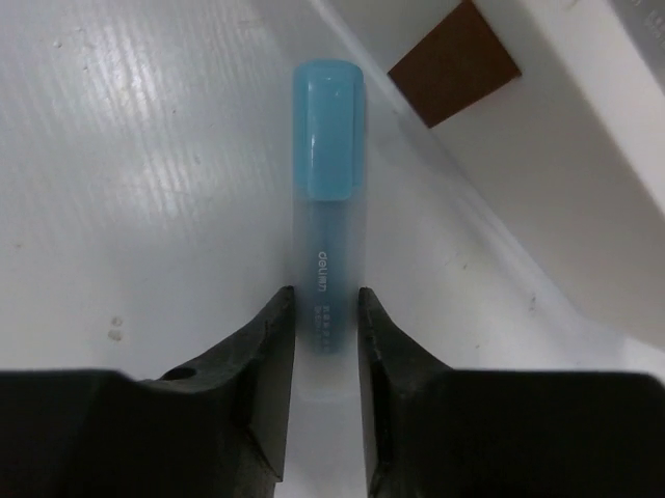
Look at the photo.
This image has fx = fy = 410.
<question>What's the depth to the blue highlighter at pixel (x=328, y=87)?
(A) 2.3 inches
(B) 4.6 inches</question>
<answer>B</answer>
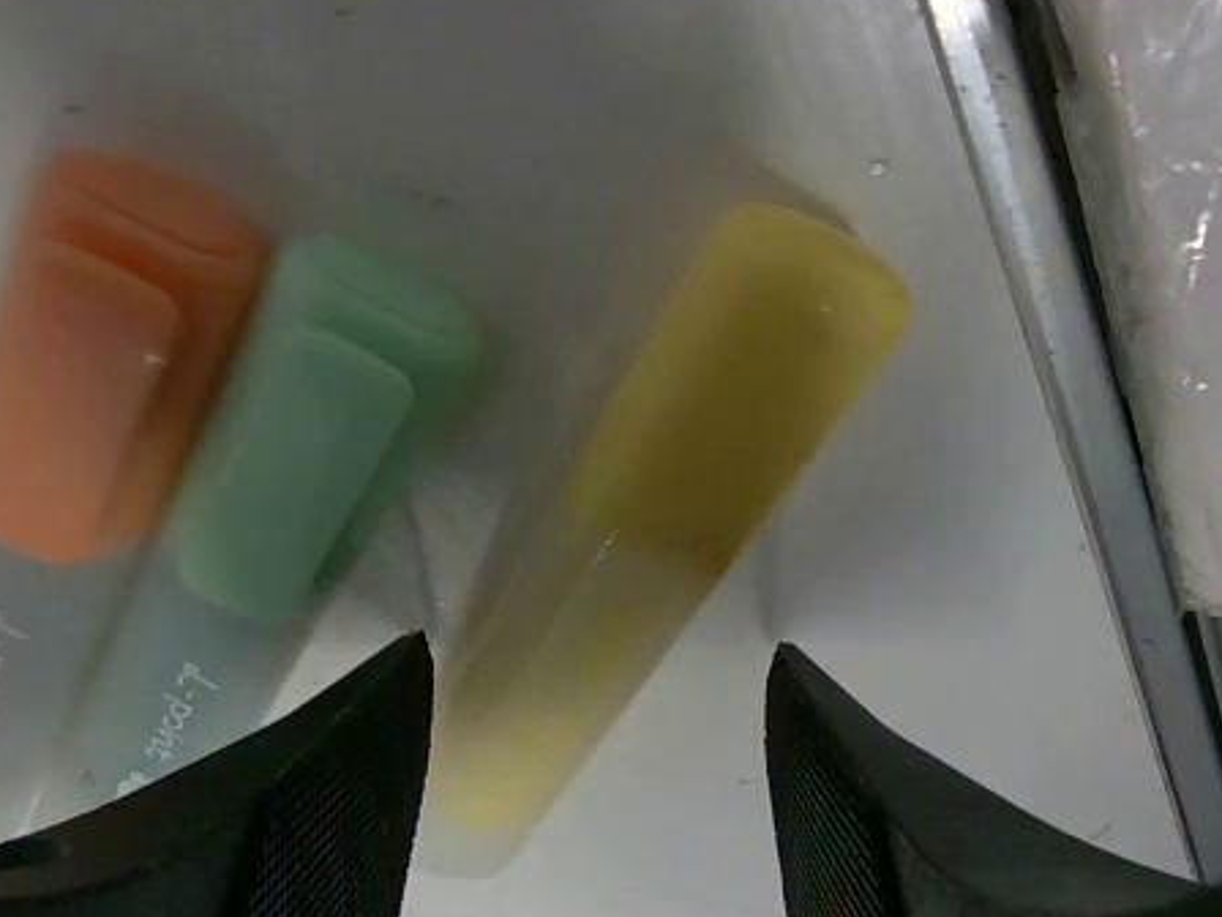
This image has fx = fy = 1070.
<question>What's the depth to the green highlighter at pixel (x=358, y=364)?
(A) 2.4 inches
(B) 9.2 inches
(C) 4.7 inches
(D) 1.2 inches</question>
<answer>C</answer>
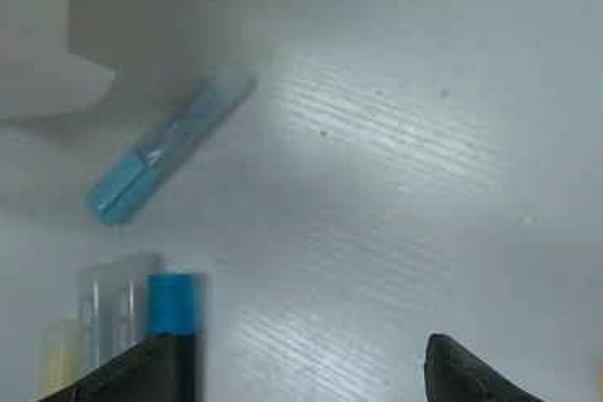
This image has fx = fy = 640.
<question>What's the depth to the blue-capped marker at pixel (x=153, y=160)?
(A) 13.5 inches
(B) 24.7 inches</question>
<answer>A</answer>
